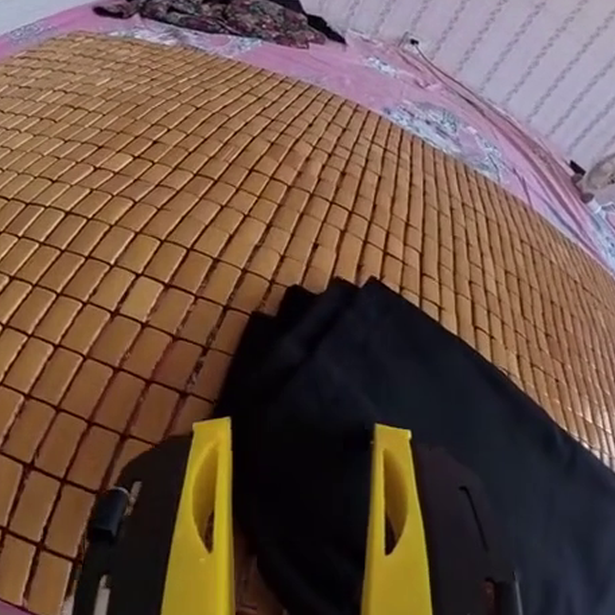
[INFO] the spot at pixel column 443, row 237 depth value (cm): 51.8
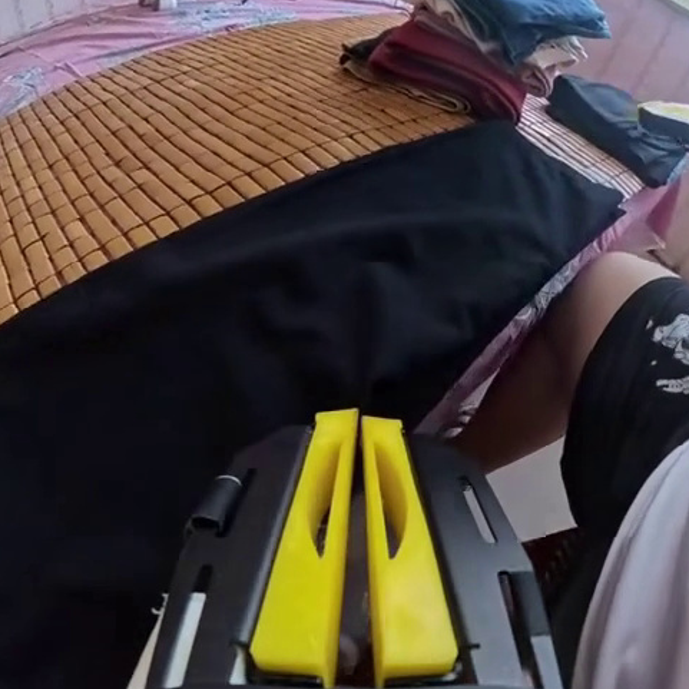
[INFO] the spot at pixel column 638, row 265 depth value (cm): 38.0
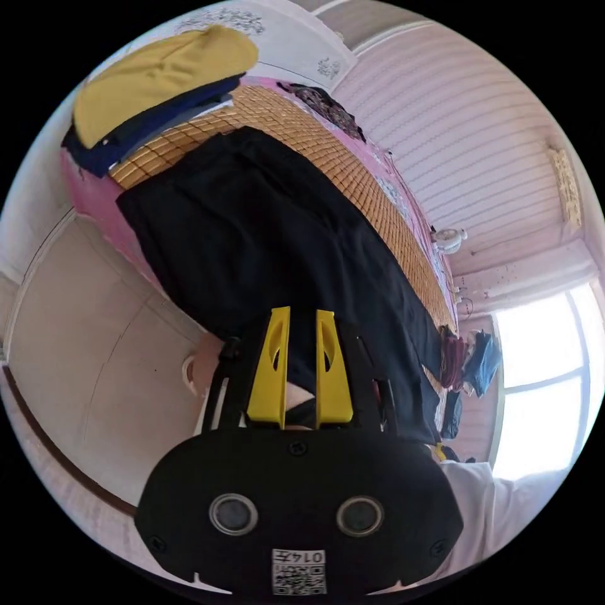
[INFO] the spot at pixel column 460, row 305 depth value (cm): 161.2
